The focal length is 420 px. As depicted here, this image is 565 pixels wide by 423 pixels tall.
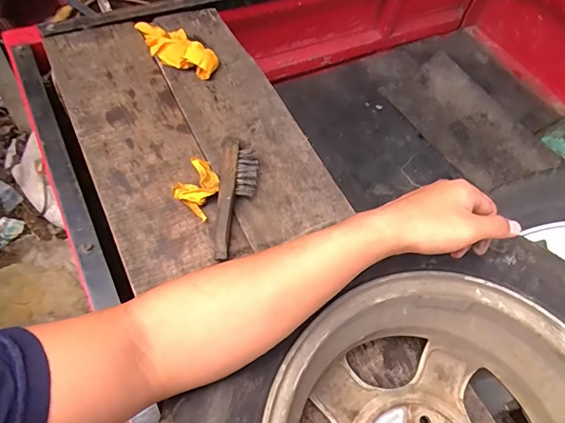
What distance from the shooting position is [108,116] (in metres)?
0.681

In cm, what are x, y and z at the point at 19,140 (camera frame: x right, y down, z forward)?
(-92.6, -24.9, 148.6)

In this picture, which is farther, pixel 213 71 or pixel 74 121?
pixel 213 71

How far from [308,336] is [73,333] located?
201 millimetres

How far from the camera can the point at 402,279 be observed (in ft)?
1.417

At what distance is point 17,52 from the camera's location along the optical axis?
2.650 feet

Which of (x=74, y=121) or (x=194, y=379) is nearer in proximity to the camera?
(x=194, y=379)

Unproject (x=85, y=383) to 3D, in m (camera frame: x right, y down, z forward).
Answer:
(-0.125, 0.109, 0.260)

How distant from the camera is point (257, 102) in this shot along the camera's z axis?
0.736 meters

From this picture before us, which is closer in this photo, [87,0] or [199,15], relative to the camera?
[199,15]

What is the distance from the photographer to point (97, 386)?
0.263m

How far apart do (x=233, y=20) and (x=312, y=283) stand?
891 mm

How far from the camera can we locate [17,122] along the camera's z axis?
1.490 meters

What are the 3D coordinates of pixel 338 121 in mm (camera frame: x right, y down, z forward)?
(157, -252, 1192)

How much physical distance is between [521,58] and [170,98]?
1.220 metres

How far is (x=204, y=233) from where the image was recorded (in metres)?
0.596

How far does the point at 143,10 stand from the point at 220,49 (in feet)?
0.914

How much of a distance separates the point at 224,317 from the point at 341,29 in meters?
1.162

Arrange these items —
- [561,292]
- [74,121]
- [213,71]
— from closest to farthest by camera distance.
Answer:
[561,292] → [74,121] → [213,71]

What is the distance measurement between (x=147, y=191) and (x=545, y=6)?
1.301m

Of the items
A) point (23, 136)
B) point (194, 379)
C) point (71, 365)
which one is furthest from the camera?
point (23, 136)

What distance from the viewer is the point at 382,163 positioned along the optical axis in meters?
1.077

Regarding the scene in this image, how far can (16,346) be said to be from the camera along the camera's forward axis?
0.256 metres
